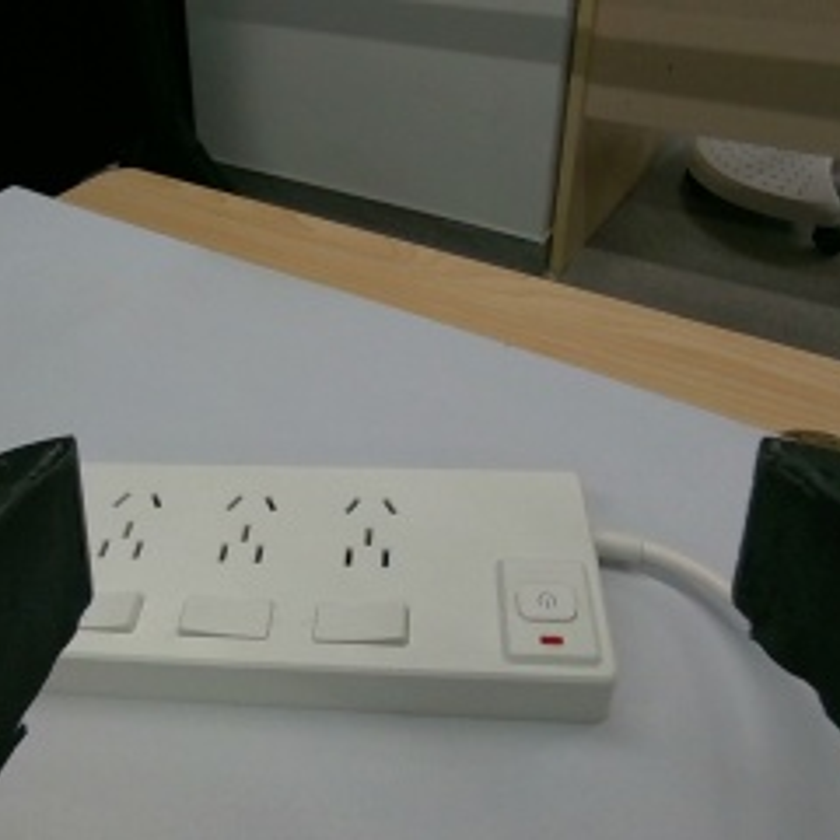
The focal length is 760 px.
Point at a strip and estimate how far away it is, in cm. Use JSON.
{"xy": [337, 586], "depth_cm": 25.2}
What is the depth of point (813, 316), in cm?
139.2
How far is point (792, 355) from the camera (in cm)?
39.5
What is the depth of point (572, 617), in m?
0.23
